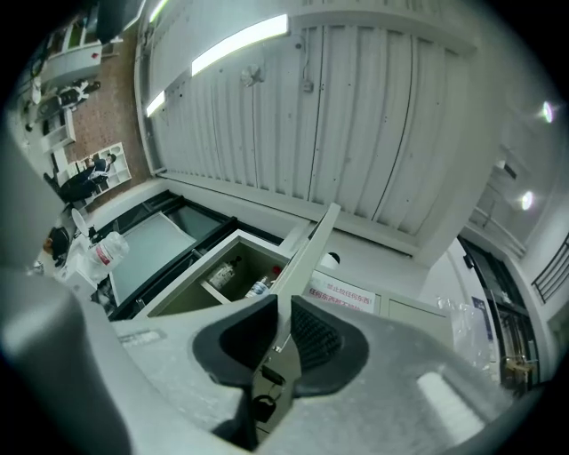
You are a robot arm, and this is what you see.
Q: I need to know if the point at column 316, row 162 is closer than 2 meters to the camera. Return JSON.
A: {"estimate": true}
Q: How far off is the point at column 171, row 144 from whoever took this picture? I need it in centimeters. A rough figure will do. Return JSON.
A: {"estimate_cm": 228}
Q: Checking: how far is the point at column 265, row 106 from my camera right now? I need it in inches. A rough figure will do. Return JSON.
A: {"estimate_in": 44}
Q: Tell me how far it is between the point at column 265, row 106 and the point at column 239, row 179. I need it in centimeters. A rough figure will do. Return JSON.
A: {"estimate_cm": 104}
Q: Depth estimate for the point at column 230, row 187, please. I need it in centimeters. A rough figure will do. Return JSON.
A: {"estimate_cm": 189}
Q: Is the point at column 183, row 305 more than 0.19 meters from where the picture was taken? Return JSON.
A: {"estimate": true}
